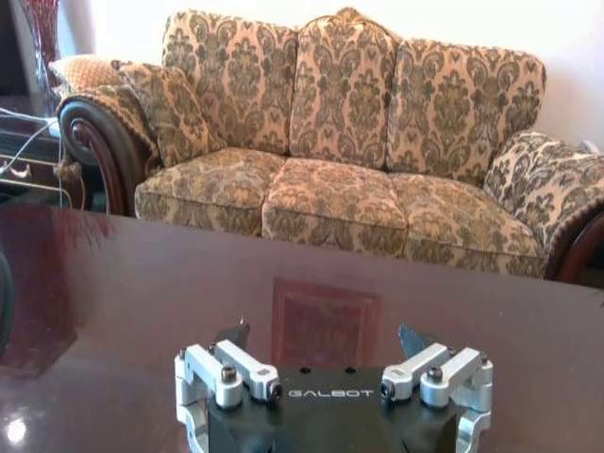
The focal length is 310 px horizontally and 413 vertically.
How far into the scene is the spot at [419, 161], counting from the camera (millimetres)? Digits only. 1625
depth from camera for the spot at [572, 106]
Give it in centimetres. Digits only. 180.5
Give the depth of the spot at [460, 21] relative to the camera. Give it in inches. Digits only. 69.1
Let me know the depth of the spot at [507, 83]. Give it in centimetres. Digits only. 153.0
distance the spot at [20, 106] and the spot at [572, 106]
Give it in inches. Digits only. 125.2
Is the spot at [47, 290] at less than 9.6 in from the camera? no
